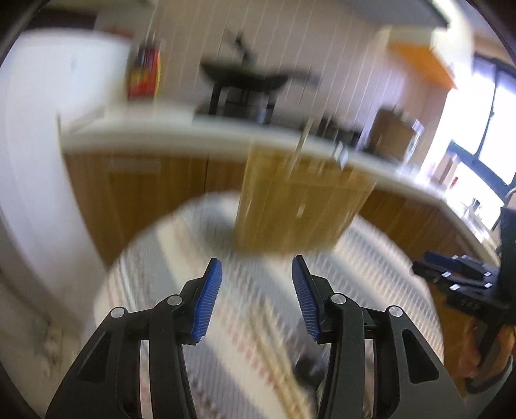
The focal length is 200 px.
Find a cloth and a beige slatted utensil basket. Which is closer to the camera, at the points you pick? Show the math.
Cloth: pixel (239, 368), depth ≈ 16.8 cm
Beige slatted utensil basket: pixel (298, 202), depth ≈ 23.5 cm
Comparison: 16.8 < 23.5
Answer: cloth
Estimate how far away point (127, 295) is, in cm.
19.8
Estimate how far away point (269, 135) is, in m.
0.463
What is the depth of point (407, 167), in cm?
84.6
